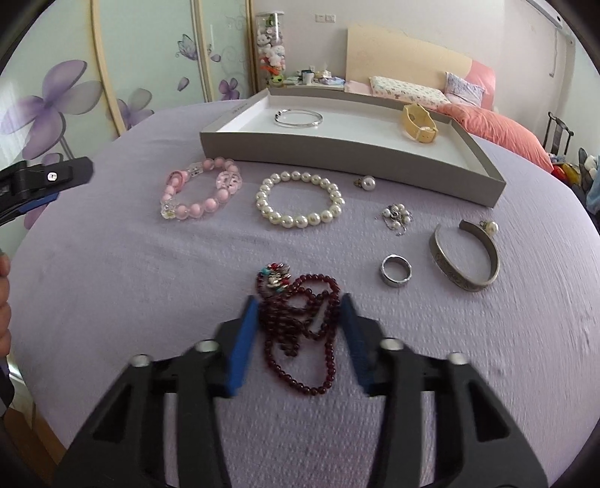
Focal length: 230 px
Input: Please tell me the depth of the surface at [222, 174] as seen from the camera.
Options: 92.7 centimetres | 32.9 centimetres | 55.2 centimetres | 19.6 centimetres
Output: 19.6 centimetres
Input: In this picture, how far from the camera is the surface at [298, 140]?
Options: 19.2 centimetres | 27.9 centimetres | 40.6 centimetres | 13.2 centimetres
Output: 19.2 centimetres
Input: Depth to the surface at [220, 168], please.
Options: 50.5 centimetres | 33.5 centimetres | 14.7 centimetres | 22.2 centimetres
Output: 22.2 centimetres
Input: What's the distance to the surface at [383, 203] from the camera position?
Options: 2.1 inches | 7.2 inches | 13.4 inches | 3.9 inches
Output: 7.2 inches
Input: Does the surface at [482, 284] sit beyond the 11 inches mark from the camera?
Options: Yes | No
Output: No
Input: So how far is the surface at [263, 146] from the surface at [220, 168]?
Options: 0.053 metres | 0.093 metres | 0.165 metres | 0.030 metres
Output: 0.053 metres
